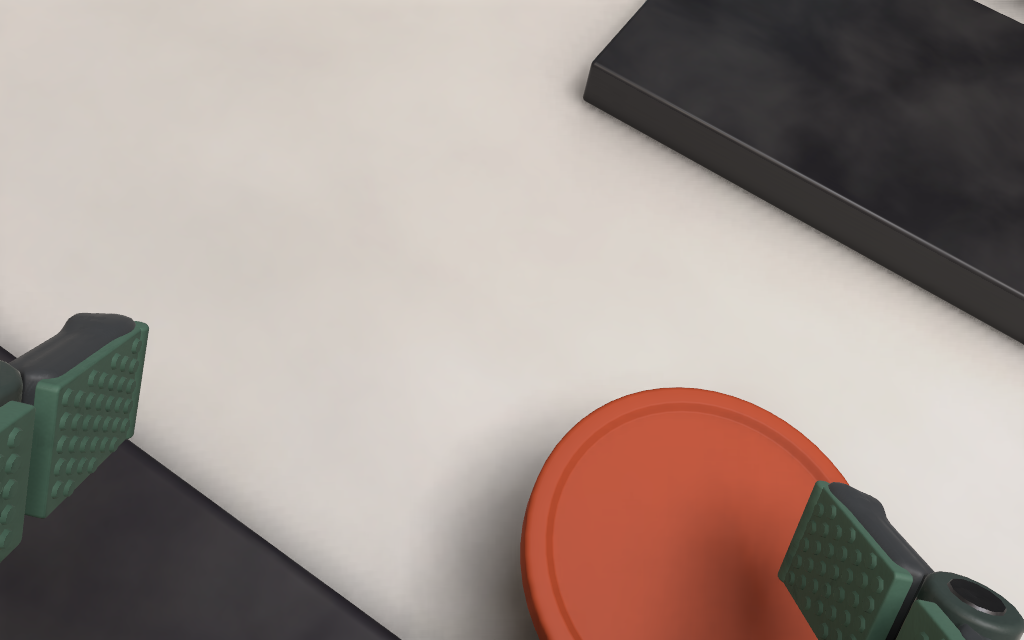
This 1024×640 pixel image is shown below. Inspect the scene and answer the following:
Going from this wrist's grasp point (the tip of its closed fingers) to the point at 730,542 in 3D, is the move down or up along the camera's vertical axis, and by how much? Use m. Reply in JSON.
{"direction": "down", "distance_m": 0.027}

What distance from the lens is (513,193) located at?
0.321 metres

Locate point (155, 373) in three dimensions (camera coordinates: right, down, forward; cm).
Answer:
(-11.6, 1.7, 26.9)

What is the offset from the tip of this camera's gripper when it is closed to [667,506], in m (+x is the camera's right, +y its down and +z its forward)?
(0.045, 0.019, 0.037)

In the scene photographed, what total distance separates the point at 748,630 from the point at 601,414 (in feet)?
0.204

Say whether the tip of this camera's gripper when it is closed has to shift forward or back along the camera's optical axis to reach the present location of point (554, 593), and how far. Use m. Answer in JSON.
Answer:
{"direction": "forward", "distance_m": 0.021}

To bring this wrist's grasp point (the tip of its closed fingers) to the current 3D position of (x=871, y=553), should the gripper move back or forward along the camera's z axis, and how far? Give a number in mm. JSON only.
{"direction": "back", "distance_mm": 21}

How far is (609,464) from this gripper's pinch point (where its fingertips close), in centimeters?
5.2

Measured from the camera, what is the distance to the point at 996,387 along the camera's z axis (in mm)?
302

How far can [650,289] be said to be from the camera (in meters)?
0.306

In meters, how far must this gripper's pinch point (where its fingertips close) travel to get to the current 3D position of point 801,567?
0.070

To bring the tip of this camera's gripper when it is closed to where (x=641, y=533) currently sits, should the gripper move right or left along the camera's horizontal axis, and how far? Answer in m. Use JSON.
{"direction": "right", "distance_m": 0.038}

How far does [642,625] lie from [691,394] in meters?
0.063

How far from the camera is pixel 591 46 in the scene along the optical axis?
0.365m

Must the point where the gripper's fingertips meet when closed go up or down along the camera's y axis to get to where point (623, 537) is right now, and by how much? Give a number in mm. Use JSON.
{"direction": "down", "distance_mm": 25}

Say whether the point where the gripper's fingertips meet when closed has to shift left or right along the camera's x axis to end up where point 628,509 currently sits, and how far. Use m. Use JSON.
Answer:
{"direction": "right", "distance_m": 0.035}

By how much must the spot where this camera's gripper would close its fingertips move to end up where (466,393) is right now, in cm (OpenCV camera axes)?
(-0.9, -0.3, 10.8)

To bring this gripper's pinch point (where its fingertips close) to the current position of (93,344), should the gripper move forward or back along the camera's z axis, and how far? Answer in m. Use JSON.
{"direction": "back", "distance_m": 0.028}

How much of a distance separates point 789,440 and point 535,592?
0.080 m

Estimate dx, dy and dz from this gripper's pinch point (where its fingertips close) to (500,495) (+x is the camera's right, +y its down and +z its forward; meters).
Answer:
(0.002, 0.028, 0.092)
